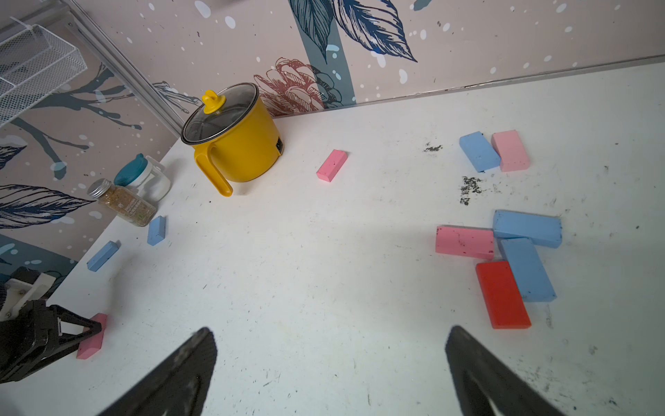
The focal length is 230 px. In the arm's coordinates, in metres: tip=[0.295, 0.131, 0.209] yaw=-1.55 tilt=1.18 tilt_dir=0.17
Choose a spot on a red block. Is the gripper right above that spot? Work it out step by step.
Red block: at (501, 293)
Going straight down, the gripper lands at: (395, 384)
Offset right in the image ≈ 0.120 m
Offset up in the image ≈ 0.069 m
Image right, in the arm's axes = (cos(yaw), sin(yaw)) = (cos(-1.55), sin(-1.55)) = (0.021, -1.000)
Image up, in the arm's axes = (-sin(yaw), cos(yaw)) = (1.000, 0.021)
Move = offset right × image right + offset up × image up = 0.120 × (0.021, -1.000) + 0.069 × (1.000, 0.021) = (0.072, -0.119) m
New position = tip + move = (0.295, 0.131) + (0.072, -0.119) = (0.367, 0.012) m
Distance to move = √(0.072² + (-0.119)²) = 0.139 m
Lined up (within 0.02 m)? 0.139 ≥ 0.02, so no
